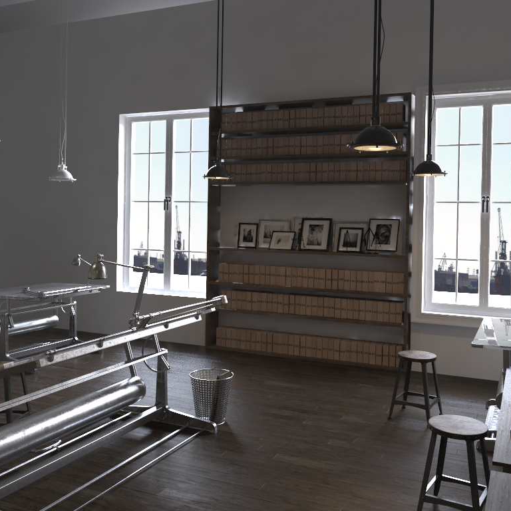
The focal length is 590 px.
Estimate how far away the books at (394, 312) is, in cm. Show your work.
Opposite edges: (394, 302), (394, 323)
Actual span ≈ 23.4 cm
Span in the image = 323 − 302 = 21 px
Depth = focal length × actual span ÷ span in the image = 590 × 23.4 ÷ 21 = 657.4 cm
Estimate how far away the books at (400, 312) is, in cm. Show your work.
Opposite edges: (400, 302), (399, 323)
Actual span ≈ 23.7 cm
Span in the image = √((400 − 399)² + (323 − 302)²) = 21 px
Depth = focal length × actual span ÷ span in the image = 590 × 23.7 ÷ 21 = 665.9 cm
